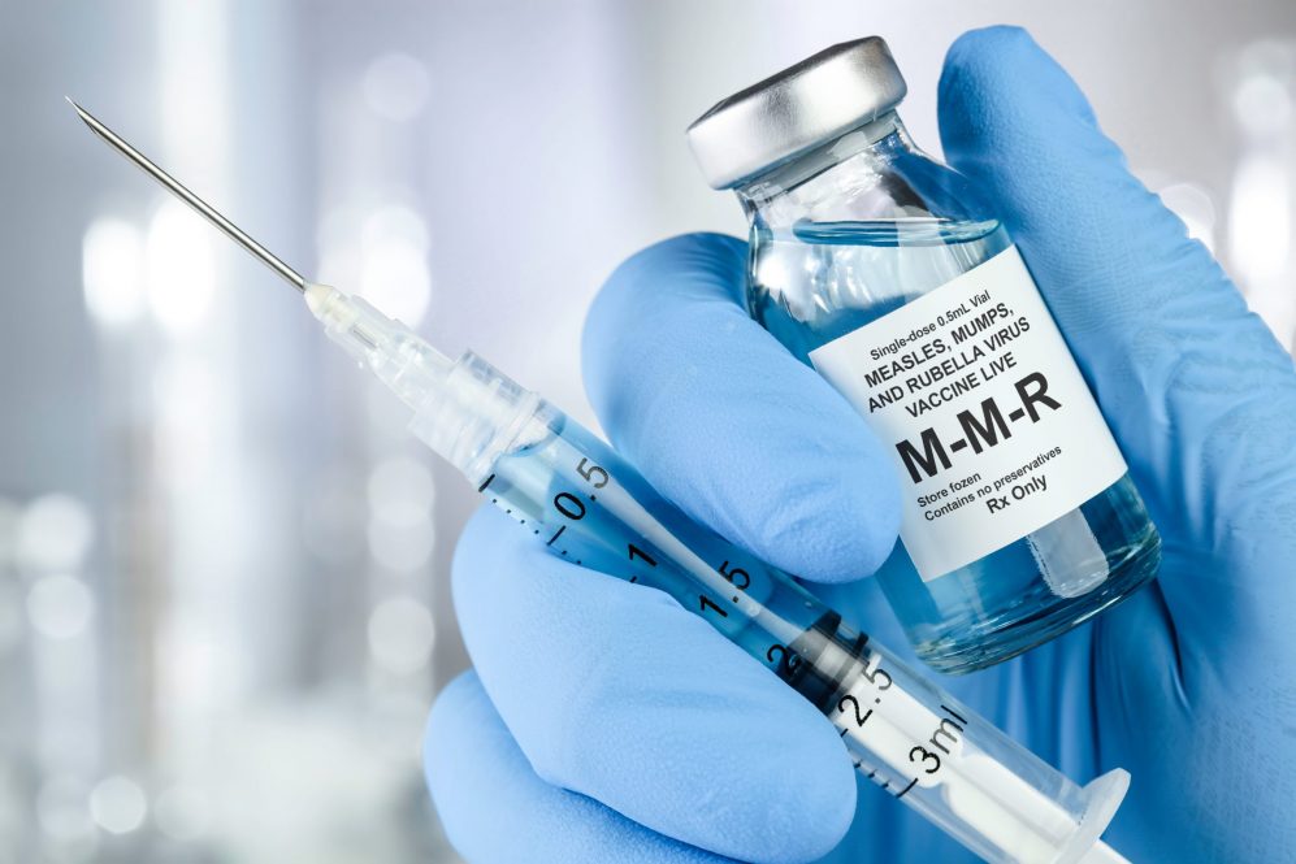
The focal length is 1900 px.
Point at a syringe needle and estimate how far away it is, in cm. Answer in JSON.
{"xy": [189, 198], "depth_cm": 17.1}
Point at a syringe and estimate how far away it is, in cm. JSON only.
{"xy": [709, 584], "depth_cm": 18.6}
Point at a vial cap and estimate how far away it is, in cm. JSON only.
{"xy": [797, 109], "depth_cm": 17.6}
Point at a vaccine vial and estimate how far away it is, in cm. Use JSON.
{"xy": [928, 359], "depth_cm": 17.7}
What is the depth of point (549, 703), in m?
0.182
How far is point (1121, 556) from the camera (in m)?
0.185
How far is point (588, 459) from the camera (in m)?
0.184
